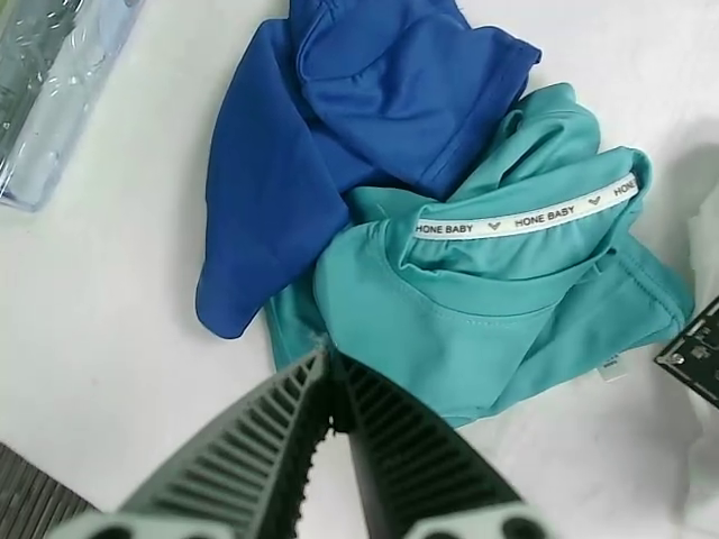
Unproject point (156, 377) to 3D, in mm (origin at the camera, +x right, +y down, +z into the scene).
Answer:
(-135, 71, 336)

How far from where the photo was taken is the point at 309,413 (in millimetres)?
107

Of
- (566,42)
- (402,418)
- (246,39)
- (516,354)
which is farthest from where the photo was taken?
(246,39)

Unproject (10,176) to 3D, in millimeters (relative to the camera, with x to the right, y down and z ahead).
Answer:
(-229, -61, 332)

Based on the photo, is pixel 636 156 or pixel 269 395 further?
pixel 636 156

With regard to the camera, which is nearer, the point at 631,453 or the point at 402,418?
the point at 402,418

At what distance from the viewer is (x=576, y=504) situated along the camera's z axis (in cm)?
27.7

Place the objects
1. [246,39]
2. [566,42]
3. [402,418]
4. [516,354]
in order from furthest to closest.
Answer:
[246,39], [566,42], [516,354], [402,418]

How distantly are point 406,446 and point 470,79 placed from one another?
23.4 centimetres

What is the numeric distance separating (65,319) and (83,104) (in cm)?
15.0

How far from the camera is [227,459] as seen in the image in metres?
0.089

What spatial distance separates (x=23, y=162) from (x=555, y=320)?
34.9 centimetres

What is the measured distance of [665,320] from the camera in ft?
0.871

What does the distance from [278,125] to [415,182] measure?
3.24 inches

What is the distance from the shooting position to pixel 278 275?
0.926 ft

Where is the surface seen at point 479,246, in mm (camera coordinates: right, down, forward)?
(57, -11, 246)

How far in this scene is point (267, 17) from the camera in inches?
13.46

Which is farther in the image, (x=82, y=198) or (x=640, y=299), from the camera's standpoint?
(x=82, y=198)

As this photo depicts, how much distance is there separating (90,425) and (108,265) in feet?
0.354

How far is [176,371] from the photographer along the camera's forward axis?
0.333 m

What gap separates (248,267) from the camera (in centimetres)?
28.2

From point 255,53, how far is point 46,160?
17.4cm

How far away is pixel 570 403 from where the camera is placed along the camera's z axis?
282 millimetres
